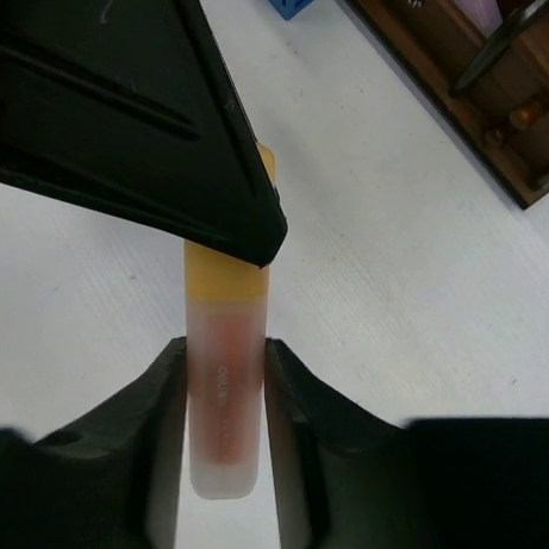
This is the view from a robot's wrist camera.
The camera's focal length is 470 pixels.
range to the orange highlighter from gripper tips: 3.0 cm.
